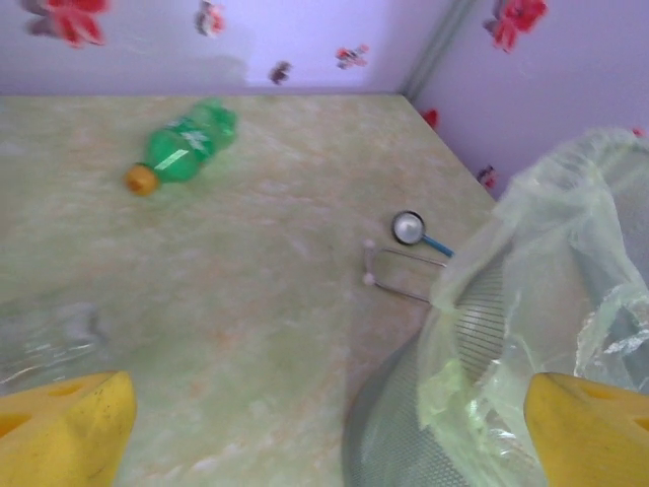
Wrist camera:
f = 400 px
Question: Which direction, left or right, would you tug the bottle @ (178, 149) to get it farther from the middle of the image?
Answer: left

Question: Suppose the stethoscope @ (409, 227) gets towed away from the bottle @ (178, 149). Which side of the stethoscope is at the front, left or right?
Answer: right

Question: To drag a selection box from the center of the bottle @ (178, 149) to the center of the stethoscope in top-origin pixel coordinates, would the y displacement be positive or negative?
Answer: positive

